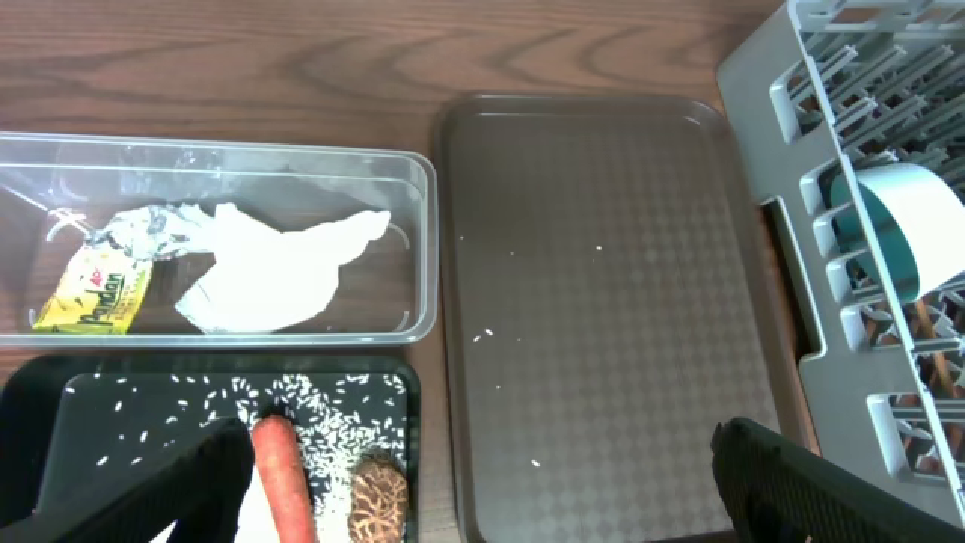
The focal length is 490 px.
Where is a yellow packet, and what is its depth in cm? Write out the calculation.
Location: (92, 306)
Endpoints: (59, 285), (137, 310)
Apparent size = √((137 - 59)² + (310 - 285)²) = 82 px
Real size ≈ 5.6 cm
Depth = focal length · real size / apparent size = 490 · 5.6 / 82 = 33.5 cm
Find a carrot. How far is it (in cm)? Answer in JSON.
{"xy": [273, 436], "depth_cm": 33.9}
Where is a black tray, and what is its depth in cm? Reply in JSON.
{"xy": [79, 400], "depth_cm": 35.2}
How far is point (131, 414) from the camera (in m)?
0.35
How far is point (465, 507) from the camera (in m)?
0.37
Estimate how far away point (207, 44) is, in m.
0.45
